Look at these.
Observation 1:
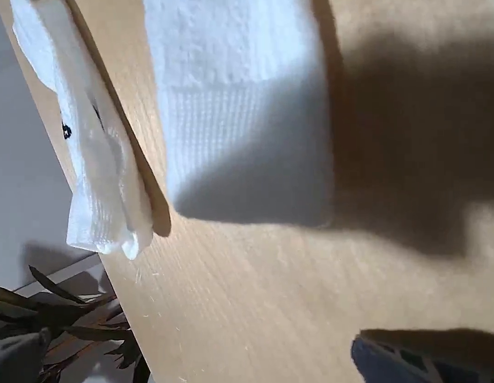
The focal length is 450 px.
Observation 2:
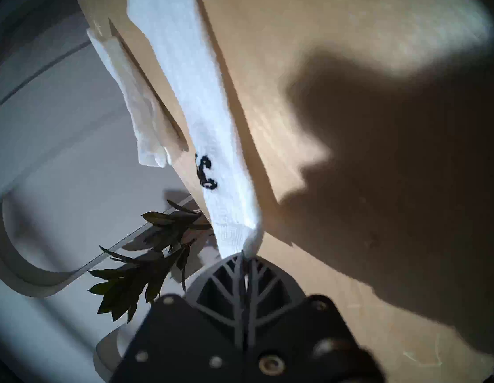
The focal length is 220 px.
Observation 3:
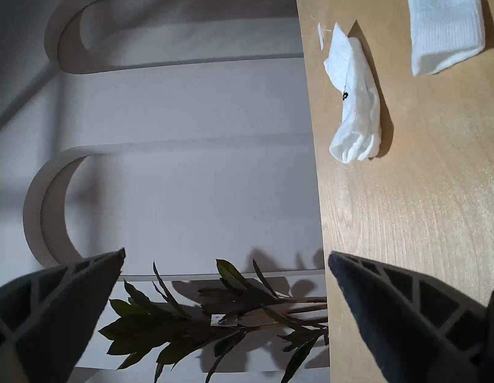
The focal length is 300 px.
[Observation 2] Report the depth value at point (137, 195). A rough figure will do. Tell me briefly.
Estimated at 1603 millimeters.
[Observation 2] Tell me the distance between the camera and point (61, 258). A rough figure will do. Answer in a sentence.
The camera is 1402 millimeters from point (61, 258).
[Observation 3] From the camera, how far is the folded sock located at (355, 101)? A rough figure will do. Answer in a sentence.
It's about 266 millimeters away.
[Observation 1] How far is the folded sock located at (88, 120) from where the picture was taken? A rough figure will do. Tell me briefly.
Roughly 204 millimeters from the viewpoint.
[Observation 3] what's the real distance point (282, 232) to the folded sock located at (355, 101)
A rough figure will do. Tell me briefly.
Estimated: 1599 millimeters.
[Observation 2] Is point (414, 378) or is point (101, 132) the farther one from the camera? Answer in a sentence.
I'd go with point (101, 132).
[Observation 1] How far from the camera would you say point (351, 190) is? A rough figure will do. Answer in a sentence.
It's roughly 106 millimeters from the lens.
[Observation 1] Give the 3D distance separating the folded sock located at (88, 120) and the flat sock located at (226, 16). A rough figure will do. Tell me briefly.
Approximately 126 millimeters.
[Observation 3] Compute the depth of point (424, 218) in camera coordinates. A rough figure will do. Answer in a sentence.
It's about 221 millimeters away.
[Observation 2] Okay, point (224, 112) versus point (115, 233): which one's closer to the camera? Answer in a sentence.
Point (224, 112) sits closer.
